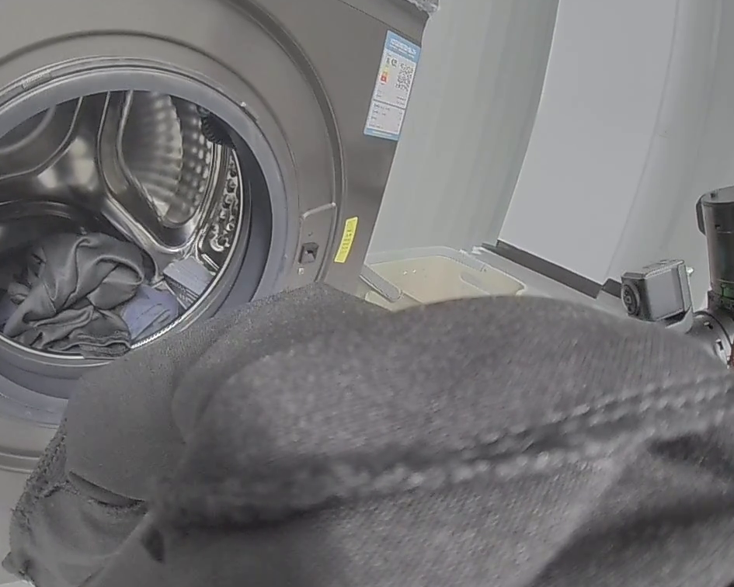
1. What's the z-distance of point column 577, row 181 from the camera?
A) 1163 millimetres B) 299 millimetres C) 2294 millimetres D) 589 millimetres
C
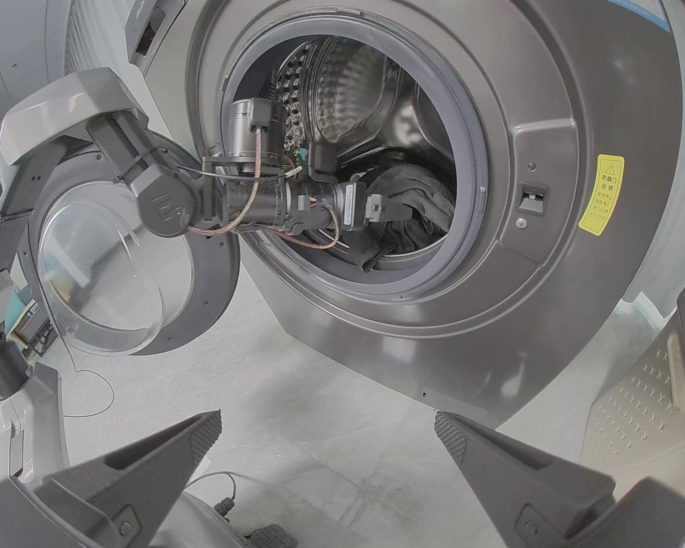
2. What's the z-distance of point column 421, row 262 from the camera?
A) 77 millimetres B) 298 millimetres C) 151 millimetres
B
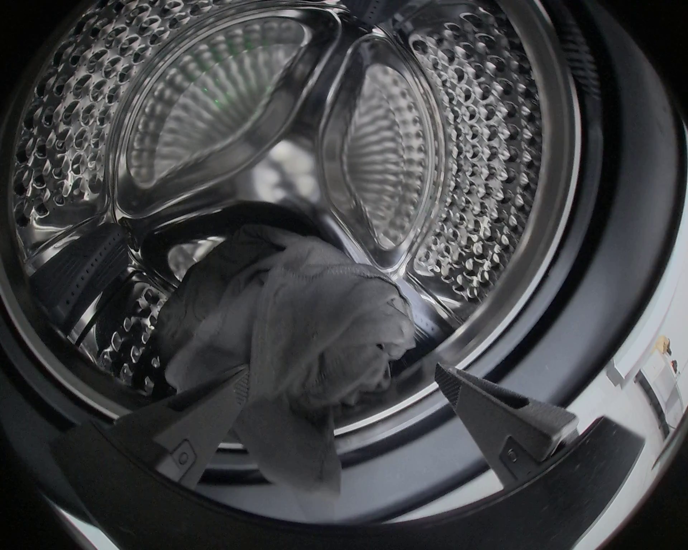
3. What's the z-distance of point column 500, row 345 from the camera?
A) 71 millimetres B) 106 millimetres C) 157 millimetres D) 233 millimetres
B
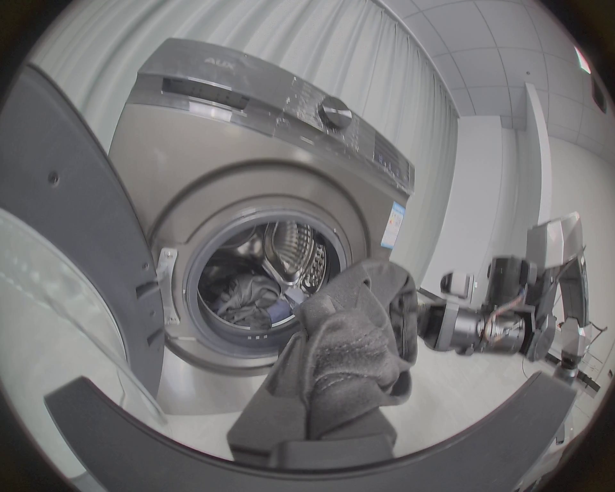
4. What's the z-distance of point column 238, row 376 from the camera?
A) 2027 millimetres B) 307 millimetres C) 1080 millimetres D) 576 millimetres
B
